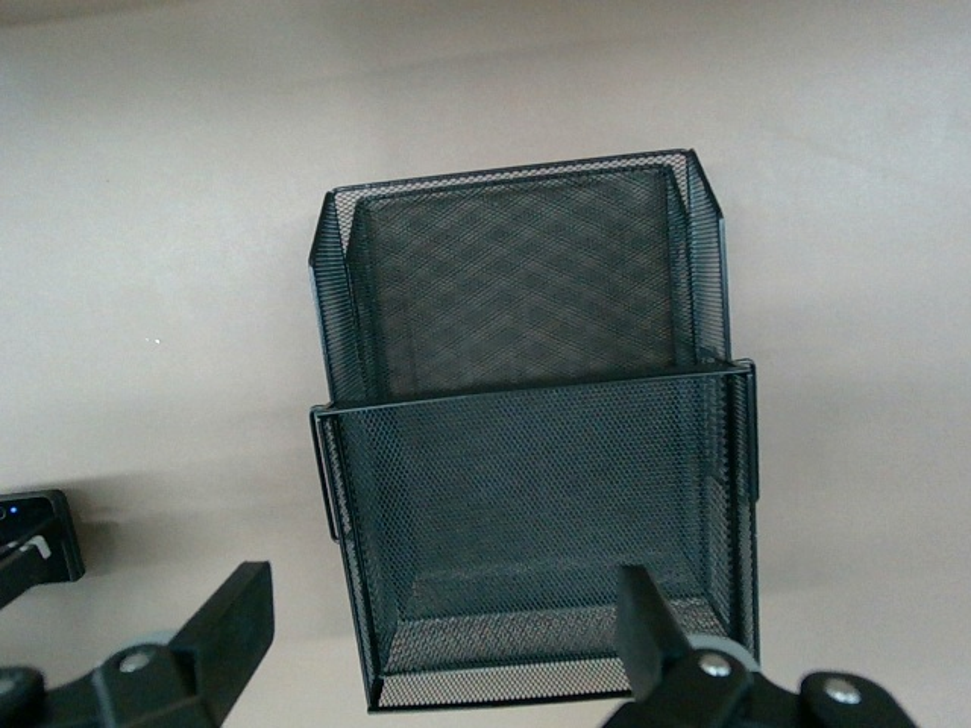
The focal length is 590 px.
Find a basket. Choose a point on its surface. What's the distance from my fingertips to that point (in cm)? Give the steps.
Where the fingertips would meet: pixel (450, 580), depth: about 16.4 cm
Basket: pixel (531, 426), depth: about 47.5 cm
Ahead = object depth - fingertip depth = 47.5 - 16.4 = 31.1 cm
Right of the fingertips: about 4.5 cm
Down from the fingertips: about -1.1 cm
Distance = sqrt(ahead^2 + right^2 + down^2) = sqrt(31.1^2 + 4.5^2 + (-1.1)^2) = 31.4 cm
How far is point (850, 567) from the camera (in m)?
0.497
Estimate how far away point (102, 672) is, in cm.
10.4
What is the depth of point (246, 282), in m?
0.477
